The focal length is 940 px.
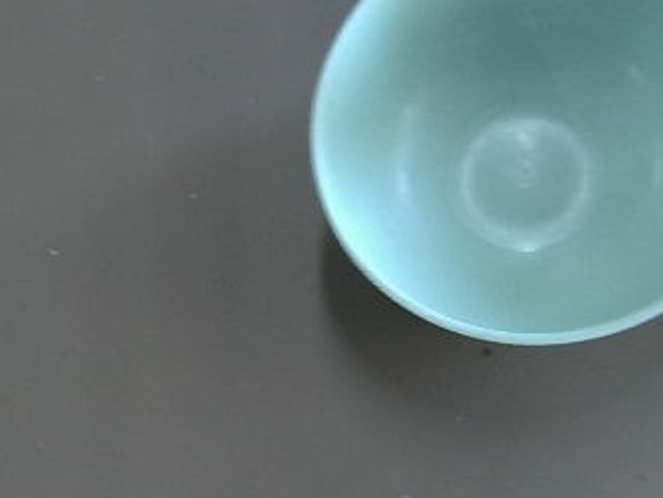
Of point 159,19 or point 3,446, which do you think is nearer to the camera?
point 3,446

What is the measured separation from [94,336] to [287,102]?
0.12 m

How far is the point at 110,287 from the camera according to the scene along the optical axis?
0.35 m

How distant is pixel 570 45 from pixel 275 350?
14.5cm

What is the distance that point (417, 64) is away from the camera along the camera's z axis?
33.2cm

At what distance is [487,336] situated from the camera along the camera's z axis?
10.79 inches

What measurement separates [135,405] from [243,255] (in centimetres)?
6.9

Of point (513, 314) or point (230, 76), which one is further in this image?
point (230, 76)

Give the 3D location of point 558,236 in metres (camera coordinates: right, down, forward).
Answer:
(0.077, -0.004, 0.328)

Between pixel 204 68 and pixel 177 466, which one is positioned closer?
pixel 177 466

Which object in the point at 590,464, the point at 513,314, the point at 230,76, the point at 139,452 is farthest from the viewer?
the point at 230,76

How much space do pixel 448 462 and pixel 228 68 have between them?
16.9 centimetres

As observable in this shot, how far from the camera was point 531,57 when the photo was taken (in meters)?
0.33

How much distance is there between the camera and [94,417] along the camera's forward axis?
13.58 inches

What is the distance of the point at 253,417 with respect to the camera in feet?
1.10

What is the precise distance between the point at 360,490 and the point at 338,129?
4.92 inches

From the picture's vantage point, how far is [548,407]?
32.3cm

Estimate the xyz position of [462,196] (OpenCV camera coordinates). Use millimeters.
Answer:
(46, -18, 337)

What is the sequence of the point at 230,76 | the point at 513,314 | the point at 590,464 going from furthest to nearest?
the point at 230,76
the point at 590,464
the point at 513,314

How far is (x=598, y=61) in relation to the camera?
32.8cm

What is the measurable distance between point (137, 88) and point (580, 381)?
0.20 m

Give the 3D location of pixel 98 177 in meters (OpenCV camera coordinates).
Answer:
(-0.091, -0.028, 0.365)

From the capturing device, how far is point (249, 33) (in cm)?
36.8
